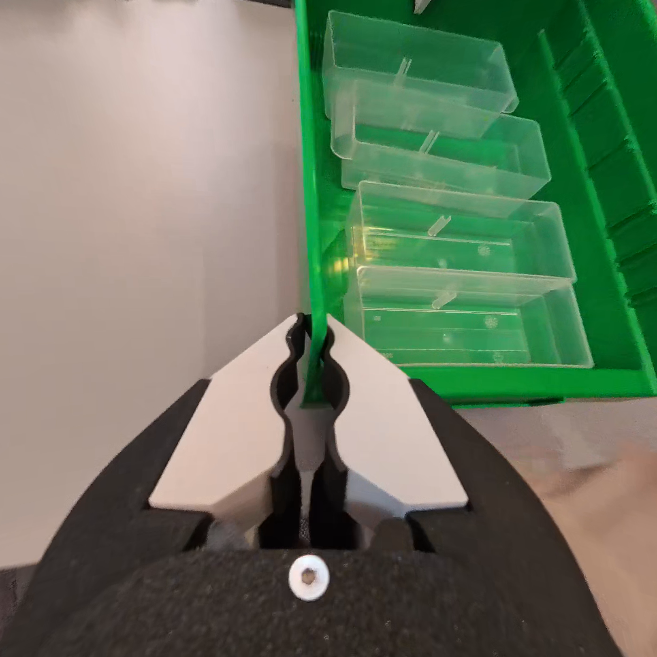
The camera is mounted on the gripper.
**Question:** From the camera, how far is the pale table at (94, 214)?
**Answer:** about 23.2 cm

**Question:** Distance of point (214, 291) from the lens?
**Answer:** about 22.4 cm

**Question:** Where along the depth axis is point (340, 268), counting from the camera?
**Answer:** about 21.4 cm

